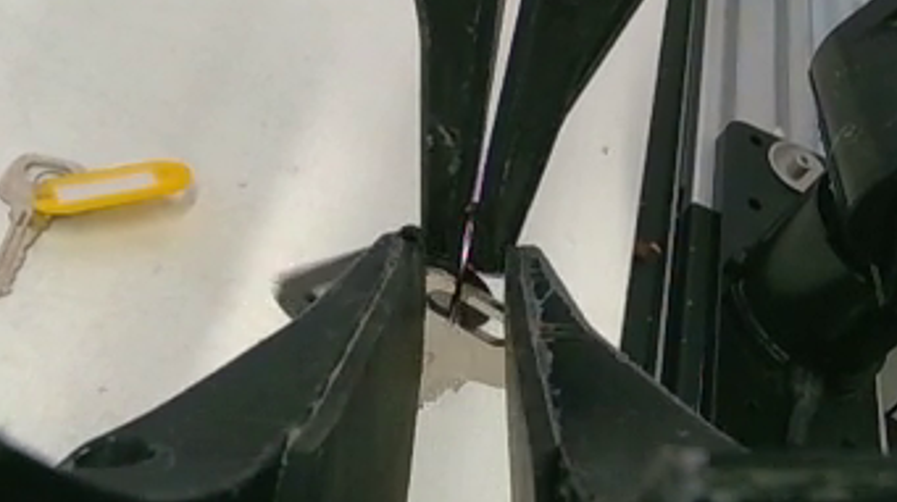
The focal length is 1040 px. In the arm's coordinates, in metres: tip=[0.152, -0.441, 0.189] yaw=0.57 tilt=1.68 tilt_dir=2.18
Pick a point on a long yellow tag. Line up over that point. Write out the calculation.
Long yellow tag: pixel (140, 182)
Going straight down, the gripper lands at: (446, 285)
Gap right in the picture ≈ -0.059 m
Gap up in the picture ≈ 0.128 m
Picture right, in the arm's axes = (cos(yaw), sin(yaw)) = (cos(0.57), sin(0.57)) = (0.842, 0.540)
Picture up, in the arm's axes = (-sin(yaw), cos(yaw)) = (-0.540, 0.842)
Move = gap right * picture right + gap up * picture up = -0.059 * (0.842, 0.540) + 0.128 * (-0.540, 0.842) = (-0.119, 0.076) m
New position = tip + move = (0.152, -0.441) + (-0.119, 0.076) = (0.033, -0.365) m
Distance to move = sqrt((-0.119)^2 + 0.076^2) = 0.141 m
Lined up already (within 0.02 m)? 0.141 >= 0.02, so no
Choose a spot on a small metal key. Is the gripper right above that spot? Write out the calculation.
Small metal key: pixel (30, 169)
Going straight down, the gripper lands at: (446, 285)
Gap right in the picture ≈ -0.094 m
Gap up in the picture ≈ 0.133 m
Picture right, in the arm's axes = (cos(yaw), sin(yaw)) = (cos(0.57), sin(0.57)) = (0.842, 0.540)
Picture up, in the arm's axes = (-sin(yaw), cos(yaw)) = (-0.540, 0.842)
Move = gap right * picture right + gap up * picture up = -0.094 * (0.842, 0.540) + 0.133 * (-0.540, 0.842) = (-0.151, 0.061) m
New position = tip + move = (0.152, -0.441) + (-0.151, 0.061) = (0.001, -0.380) m
Distance to move = sqrt((-0.151)^2 + 0.061^2) = 0.163 m
Lined up (within 0.02 m)? 0.163 >= 0.02, so no
